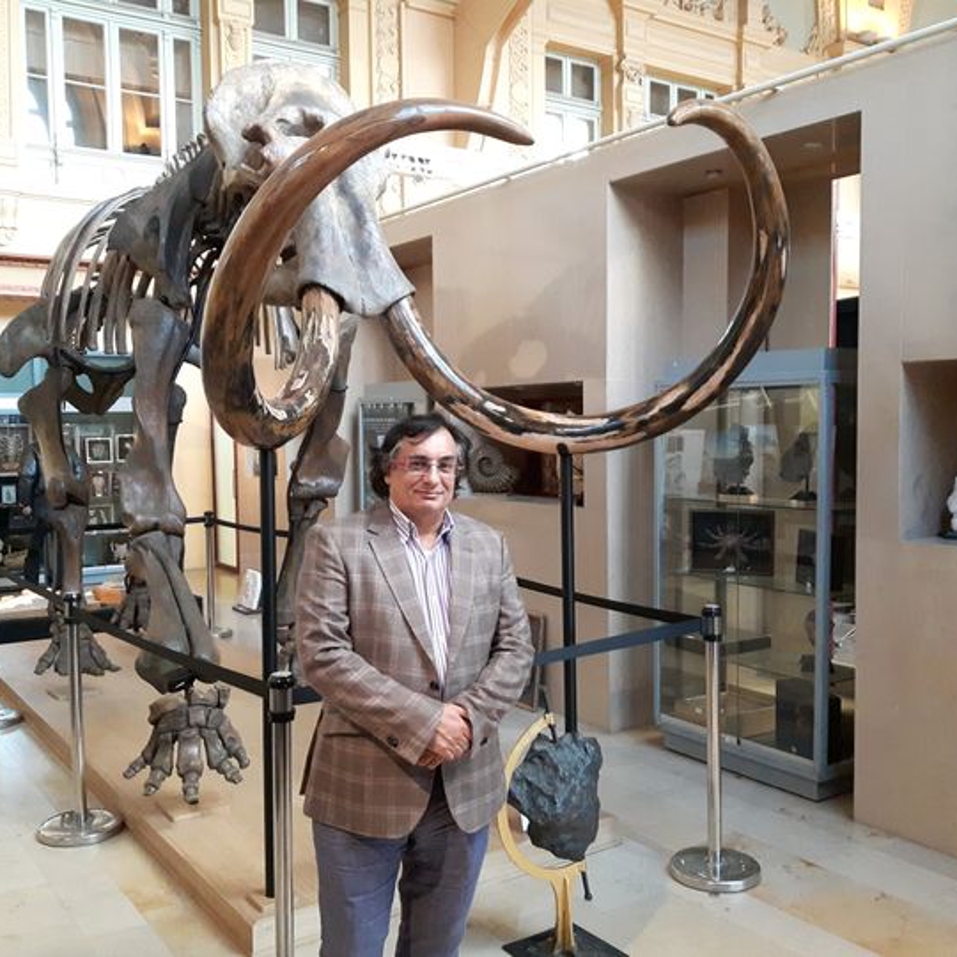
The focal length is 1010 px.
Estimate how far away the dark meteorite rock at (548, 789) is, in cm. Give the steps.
Opposite edges: (567, 732), (567, 861)
Actual size: about 35.6 cm
Size in the image = 861 - 732 = 129 px
Depth = focal length * actual size / size in the image = 1010 * 35.6 / 129 = 278.7 cm
